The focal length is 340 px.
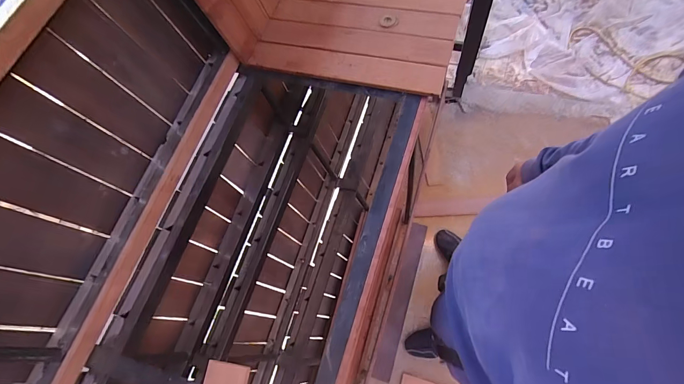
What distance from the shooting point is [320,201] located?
3.808ft

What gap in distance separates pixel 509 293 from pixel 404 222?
1089mm

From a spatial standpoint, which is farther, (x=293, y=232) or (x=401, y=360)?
(x=401, y=360)

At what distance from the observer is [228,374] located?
0.515 metres

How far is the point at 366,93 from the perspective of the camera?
0.690 meters

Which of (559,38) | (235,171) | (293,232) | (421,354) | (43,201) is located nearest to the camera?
(43,201)

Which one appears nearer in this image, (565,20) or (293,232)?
(293,232)

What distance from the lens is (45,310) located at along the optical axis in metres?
0.543

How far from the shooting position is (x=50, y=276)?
54.3 cm

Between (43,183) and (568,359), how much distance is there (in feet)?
2.168

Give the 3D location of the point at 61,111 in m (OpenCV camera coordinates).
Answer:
(-0.412, -0.119, 0.523)

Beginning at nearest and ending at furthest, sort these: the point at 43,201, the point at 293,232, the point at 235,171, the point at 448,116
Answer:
the point at 43,201 → the point at 235,171 → the point at 293,232 → the point at 448,116

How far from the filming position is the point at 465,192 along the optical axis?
4.655 feet

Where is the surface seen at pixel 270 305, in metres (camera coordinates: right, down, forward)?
(-0.211, 0.335, 1.013)

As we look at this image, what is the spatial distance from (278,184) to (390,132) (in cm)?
77.8

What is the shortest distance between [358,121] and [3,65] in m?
0.987

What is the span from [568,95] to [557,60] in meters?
0.221

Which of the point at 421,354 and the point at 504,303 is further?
the point at 421,354

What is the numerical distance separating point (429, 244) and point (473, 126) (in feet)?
1.946

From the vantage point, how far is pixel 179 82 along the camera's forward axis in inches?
27.05

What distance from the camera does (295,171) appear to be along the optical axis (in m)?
0.956

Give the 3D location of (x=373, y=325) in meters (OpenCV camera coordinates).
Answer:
(0.117, 0.492, 1.251)

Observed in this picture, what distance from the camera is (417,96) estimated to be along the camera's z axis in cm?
66.3
